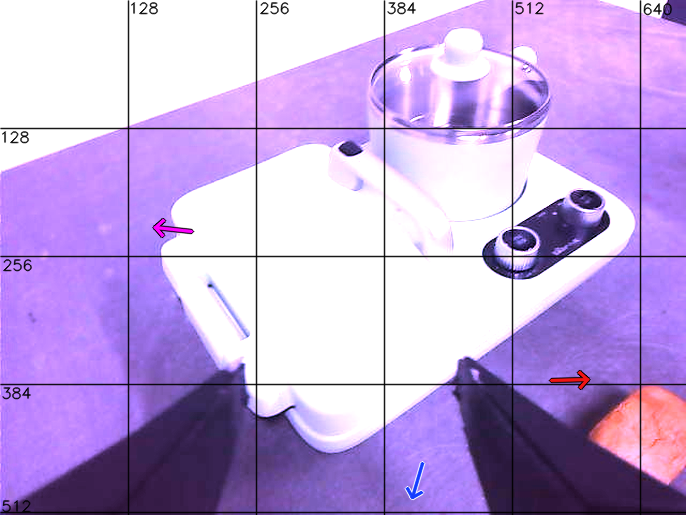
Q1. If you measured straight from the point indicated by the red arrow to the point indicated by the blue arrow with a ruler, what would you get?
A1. Around 16.9 centimeters, point to point.

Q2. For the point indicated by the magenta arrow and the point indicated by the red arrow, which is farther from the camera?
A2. The farther one is the point indicated by the magenta arrow.

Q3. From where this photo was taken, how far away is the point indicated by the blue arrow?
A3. Close to 33.1 centimeters.

